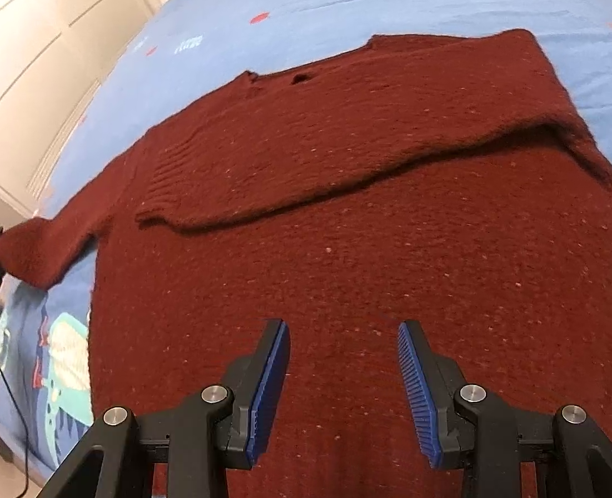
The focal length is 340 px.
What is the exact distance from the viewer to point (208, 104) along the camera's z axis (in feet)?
1.283

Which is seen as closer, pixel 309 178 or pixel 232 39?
pixel 309 178

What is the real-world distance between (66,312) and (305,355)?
36.2cm

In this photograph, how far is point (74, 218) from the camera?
1.377 feet

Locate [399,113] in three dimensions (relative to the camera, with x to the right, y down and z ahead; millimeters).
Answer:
(76, -112, 261)

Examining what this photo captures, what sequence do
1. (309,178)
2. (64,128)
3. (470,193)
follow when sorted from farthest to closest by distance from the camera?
(64,128)
(309,178)
(470,193)

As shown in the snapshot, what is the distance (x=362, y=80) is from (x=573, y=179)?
0.690 feet

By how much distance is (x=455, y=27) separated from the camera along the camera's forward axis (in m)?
0.344

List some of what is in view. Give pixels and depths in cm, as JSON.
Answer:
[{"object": "sweater", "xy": [368, 247], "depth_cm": 23.1}]

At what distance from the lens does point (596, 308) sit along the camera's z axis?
0.487 ft

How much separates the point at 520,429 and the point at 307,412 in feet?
0.499

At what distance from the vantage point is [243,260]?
263 mm

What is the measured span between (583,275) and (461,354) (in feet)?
0.305

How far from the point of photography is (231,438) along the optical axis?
69mm

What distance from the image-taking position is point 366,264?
22.6 cm

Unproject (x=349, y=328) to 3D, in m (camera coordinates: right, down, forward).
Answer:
(0.026, 0.050, 0.212)

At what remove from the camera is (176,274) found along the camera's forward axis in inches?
11.19

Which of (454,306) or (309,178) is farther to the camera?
(309,178)
